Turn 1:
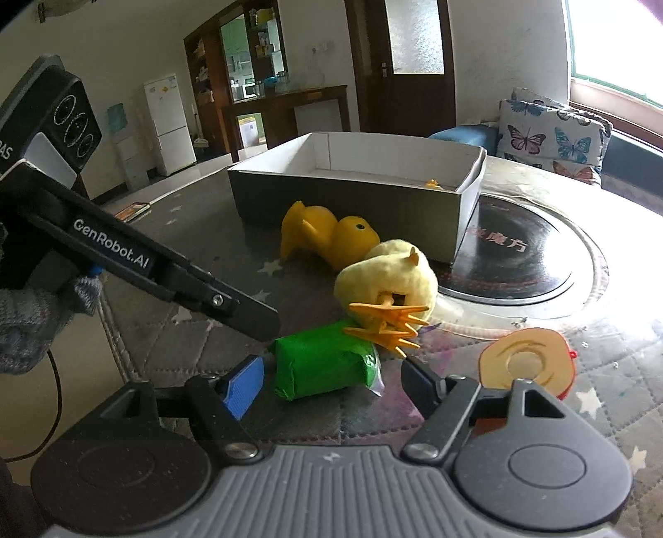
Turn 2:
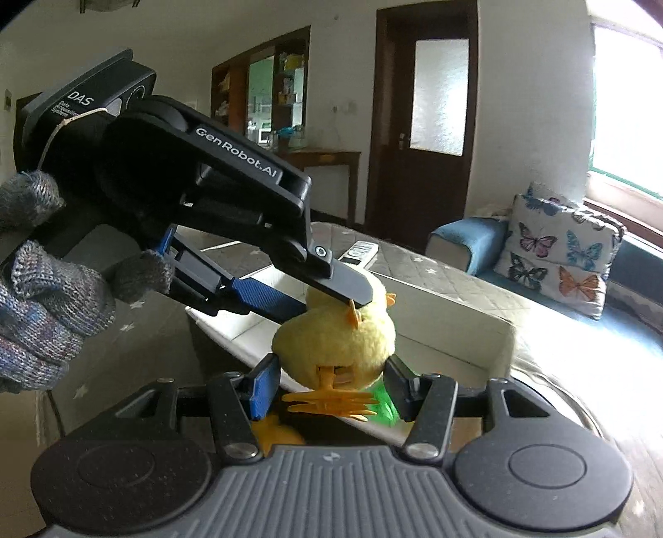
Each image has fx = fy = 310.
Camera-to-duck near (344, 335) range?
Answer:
Roughly 132 mm
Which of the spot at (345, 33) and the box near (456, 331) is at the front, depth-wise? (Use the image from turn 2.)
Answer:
The box near (456, 331)
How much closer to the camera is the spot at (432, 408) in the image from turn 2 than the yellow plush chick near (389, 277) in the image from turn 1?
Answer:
102 mm
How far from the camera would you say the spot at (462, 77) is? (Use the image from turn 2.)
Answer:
Roughly 1781 mm
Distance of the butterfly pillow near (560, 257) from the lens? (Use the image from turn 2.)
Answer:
Roughly 1184 mm
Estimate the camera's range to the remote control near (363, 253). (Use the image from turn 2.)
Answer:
Roughly 586 mm
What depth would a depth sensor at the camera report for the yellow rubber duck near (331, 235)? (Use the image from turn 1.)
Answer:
Roughly 256 mm
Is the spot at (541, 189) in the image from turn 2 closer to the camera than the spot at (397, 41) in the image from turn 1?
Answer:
Yep
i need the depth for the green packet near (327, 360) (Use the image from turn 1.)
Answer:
Roughly 166 mm
